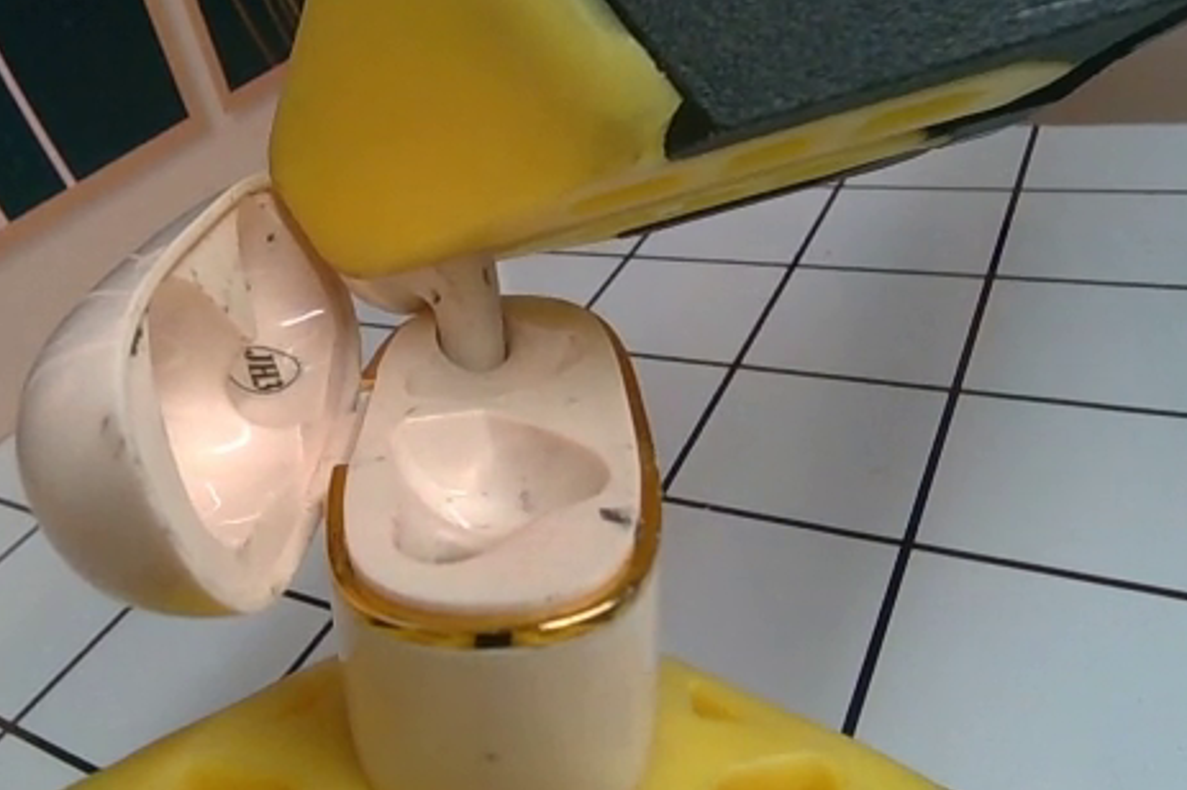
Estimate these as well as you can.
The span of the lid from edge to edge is 0.031 meters.
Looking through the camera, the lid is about 0.082 meters away.
